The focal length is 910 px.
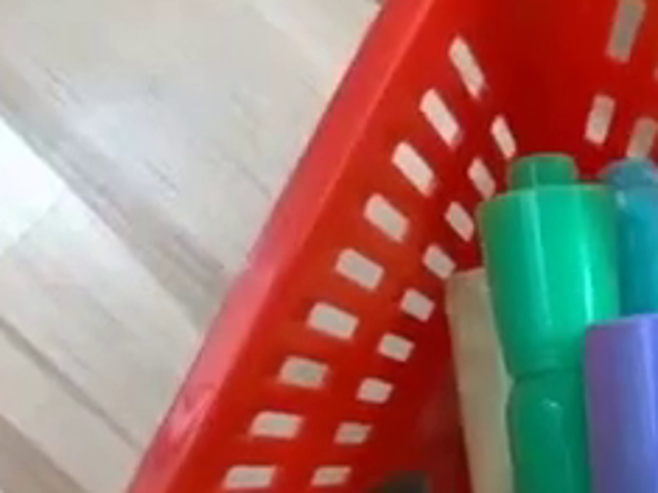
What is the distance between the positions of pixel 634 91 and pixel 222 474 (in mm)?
69

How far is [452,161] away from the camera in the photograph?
0.385ft

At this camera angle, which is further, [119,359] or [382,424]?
[119,359]

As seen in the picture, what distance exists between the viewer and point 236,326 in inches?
3.77

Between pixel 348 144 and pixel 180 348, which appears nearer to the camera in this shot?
pixel 348 144

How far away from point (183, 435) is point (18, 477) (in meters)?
0.08

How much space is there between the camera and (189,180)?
161 millimetres

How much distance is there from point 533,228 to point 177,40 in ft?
0.27

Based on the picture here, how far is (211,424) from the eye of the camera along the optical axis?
9.6 centimetres

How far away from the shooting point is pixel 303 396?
111 millimetres

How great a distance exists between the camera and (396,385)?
13.3 cm

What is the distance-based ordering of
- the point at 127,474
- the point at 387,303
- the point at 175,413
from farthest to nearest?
the point at 127,474, the point at 387,303, the point at 175,413

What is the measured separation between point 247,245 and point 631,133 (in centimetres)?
6.6

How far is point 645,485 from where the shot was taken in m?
0.09

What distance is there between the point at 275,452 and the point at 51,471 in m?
0.06

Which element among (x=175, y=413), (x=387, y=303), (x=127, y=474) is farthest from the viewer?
(x=127, y=474)

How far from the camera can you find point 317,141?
0.322 ft

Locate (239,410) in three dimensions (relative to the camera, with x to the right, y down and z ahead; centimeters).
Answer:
(-0.9, 1.8, 9.9)

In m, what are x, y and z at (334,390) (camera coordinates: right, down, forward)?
(0.001, 0.019, 0.118)

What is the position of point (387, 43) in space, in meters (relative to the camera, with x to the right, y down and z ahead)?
(0.007, -0.021, 0.098)

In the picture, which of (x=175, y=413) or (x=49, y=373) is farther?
(x=49, y=373)

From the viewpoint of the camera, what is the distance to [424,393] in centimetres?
14.0
